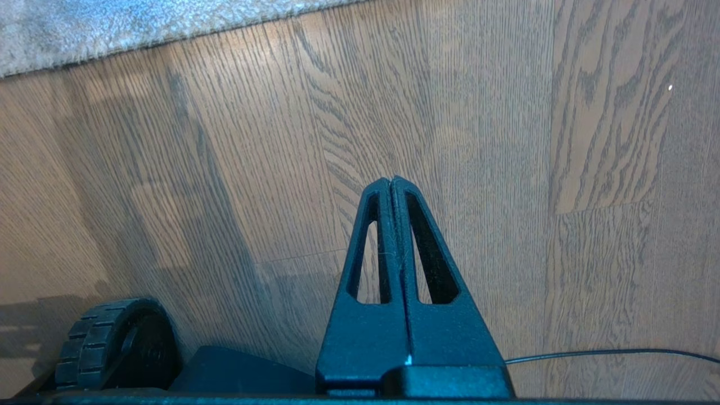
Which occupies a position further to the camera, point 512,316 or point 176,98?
point 512,316

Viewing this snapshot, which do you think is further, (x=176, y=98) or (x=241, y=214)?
(x=241, y=214)

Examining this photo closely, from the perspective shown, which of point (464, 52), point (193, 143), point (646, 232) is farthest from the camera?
point (646, 232)

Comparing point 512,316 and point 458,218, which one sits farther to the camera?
point 512,316

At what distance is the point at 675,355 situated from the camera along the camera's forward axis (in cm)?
53.8

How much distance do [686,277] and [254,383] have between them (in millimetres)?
589

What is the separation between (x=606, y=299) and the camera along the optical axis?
495 millimetres

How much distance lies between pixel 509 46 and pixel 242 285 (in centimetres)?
42.6

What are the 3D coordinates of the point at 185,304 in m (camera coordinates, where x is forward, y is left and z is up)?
(0.502, 0.245, -0.136)

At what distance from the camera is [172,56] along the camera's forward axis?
1.204 ft

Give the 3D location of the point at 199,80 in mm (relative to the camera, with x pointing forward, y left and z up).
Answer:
(377, 169, 132)

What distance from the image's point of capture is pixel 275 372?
0.51 metres

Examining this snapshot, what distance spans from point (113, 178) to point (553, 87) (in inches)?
19.81

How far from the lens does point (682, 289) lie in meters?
0.49

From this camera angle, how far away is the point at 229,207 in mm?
439

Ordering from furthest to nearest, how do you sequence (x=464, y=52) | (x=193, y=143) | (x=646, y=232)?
(x=646, y=232) > (x=193, y=143) > (x=464, y=52)

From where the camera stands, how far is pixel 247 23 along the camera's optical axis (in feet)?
1.15

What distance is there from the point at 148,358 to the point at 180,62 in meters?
0.36

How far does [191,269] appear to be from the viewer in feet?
1.57

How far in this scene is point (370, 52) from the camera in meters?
0.36

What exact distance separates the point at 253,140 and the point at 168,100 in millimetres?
96

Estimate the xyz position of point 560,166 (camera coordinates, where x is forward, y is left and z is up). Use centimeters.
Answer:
(41.3, -22.6, 4.6)

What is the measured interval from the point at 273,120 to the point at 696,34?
434 mm
